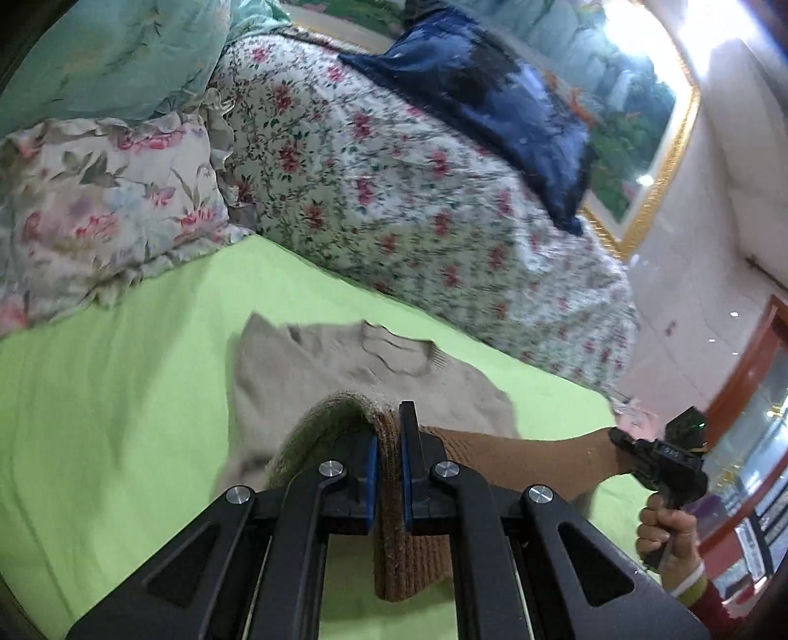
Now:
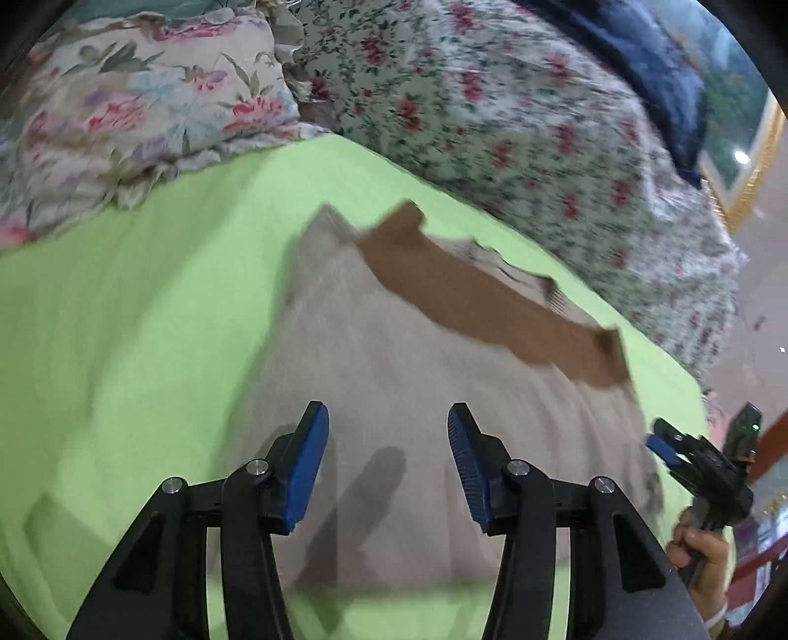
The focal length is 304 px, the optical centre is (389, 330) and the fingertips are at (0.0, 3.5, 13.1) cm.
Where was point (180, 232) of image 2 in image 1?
[154, 330]
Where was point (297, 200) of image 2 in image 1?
[233, 302]
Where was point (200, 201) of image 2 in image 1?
[164, 304]
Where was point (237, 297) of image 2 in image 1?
[203, 380]
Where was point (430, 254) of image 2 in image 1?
[331, 338]
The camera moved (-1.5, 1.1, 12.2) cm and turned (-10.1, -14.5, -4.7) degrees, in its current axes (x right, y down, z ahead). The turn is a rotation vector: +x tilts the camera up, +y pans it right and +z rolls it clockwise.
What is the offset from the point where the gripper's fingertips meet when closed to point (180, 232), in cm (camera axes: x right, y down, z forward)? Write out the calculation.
In image 1: (154, 330)
Lens distortion: too large to triangulate
Depth by eye ≈ 19.5 cm
Right of the camera ≈ -17.1 cm
Down from the camera ≈ -8.0 cm
Offset = (right, down, depth) - fingertips = (-17.1, -8.0, 19.5) - (0.0, 3.5, 13.1) = (-17.1, -11.5, 6.4) cm
Between the fingers? no
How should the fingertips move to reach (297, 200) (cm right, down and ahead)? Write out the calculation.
In image 1: (233, 302)
Lens distortion: too large to triangulate
Depth by eye ≈ 26.5 cm
Right of the camera ≈ -9.0 cm
Down from the camera ≈ -12.6 cm
Offset = (right, down, depth) - fingertips = (-9.0, -12.6, 26.5) - (0.0, 3.5, 13.1) = (-9.0, -16.1, 13.4) cm
Between the fingers? no
